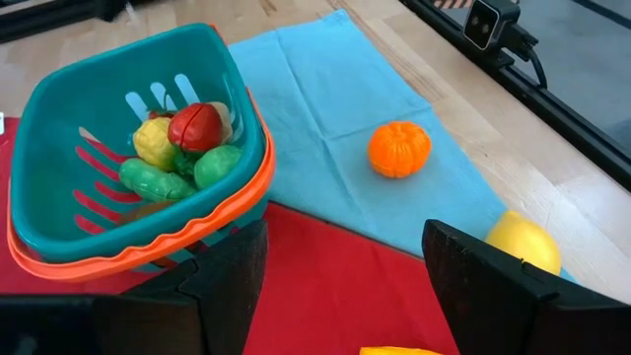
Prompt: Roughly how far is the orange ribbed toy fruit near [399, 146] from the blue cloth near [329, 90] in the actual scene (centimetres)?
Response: Approx. 14.4 cm.

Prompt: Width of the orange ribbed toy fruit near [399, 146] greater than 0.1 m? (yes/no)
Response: No.

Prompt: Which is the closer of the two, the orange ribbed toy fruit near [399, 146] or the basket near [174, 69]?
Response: The orange ribbed toy fruit.

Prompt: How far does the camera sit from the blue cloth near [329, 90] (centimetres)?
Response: Approx. 37.0 cm.

